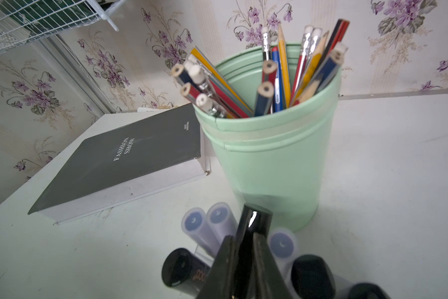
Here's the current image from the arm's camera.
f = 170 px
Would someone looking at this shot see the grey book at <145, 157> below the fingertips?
No.
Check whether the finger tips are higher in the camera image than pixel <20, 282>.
Yes.
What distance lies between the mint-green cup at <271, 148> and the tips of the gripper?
Around 5.3 cm, I'd say.
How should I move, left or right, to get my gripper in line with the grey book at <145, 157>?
Left, I think.
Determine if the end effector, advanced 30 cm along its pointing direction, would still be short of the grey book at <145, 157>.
no
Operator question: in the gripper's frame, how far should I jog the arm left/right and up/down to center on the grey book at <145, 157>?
Shift 15.7 cm to the left and 4.5 cm down.
